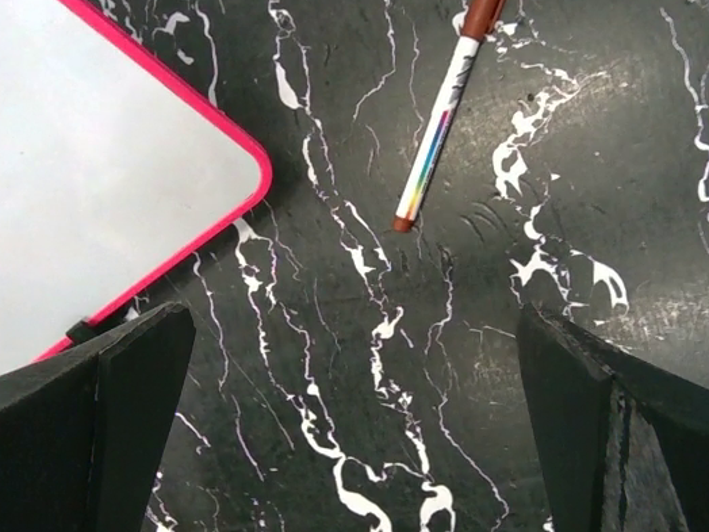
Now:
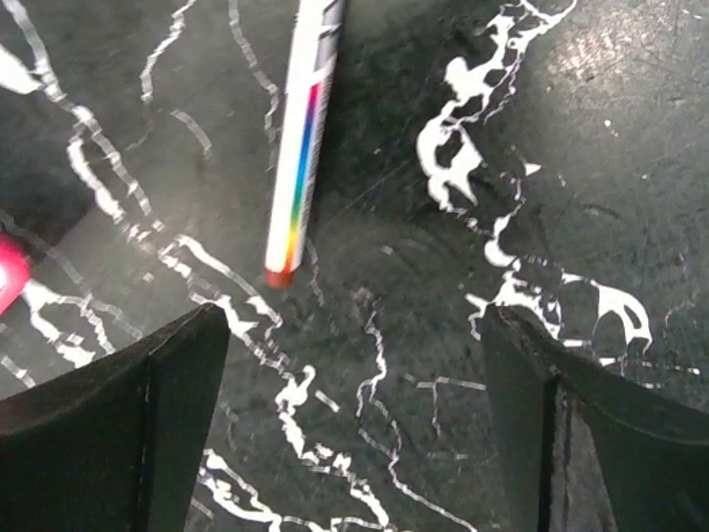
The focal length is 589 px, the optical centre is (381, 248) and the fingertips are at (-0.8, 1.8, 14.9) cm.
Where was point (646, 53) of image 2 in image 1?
[616, 117]
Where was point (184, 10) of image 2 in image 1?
[387, 76]
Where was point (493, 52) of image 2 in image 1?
[537, 110]
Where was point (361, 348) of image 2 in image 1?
[438, 294]
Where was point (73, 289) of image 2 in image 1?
[270, 230]
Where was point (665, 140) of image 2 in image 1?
[628, 166]
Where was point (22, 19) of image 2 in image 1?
[307, 73]
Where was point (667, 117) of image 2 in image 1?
[629, 153]
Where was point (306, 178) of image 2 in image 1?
[430, 161]
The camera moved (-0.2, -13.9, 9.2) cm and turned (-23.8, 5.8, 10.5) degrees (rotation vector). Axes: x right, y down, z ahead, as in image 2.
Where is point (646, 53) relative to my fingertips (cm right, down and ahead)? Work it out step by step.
Match in image 1: (616, 117)
Lens distortion: small
Corrected for the turn = (616, 117) rotated by (23.8, -5.8, -10.5) degrees = (535, -220)
Parallax in y = -220 − 53 = -273 px
Pixels from centre = -220 − 248 = -468 px
Depth = (focal length × move down − pixels from centre × move ahead) / parallax = (589 × (-13.9) − (-468) × 9.2) / (-273) = (-8187.1 − (-4305.6)) / (-273) = -3881.5 / (-273) = 14.2 cm
Right of the camera = (x − centre x) × depth / focal length = (646 − 381) × 14.2 / 589 = 6.4 cm
Down from the camera = (y − centre y) × depth / focal length = (53 − 248) × 14.2 / 589 = -4.7 cm
From the fingertips = (right, down, depth) − fingertips = (6.4, -4.7, 14.2) − (-0.8, 1.8, 14.9) = (7.2, -6.5, -0.7) cm
Between the fingers? no
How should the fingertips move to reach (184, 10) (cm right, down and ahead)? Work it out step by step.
Match in image 1: (387, 76)
Lens distortion: small
Corrected for the turn = (387, 76) rotated by (23.8, -5.8, -10.5) degrees = (254, -240)
Parallax in y = -240 − 10 = -250 px
Pixels from centre = -240 − 248 = -488 px
Depth = (focal length × move down − pixels from centre × move ahead) / parallax = (589 × (-13.9) − (-488) × 9.2) / (-250) = (-8187.1 − (-4489.6)) / (-250) = -3697.5 / (-250) = 14.8 cm
Right of the camera = (x − centre x) × depth / focal length = (184 − 381) × 14.8 / 589 = -5.0 cm
Down from the camera = (y − centre y) × depth / focal length = (10 − 248) × 14.8 / 589 = -6.0 cm
From the fingertips = (right, down, depth) − fingertips = (-5.0, -6.0, 14.8) − (-0.8, 1.8, 14.9) = (-4.2, -7.8, -0.1) cm
Between the fingers? no
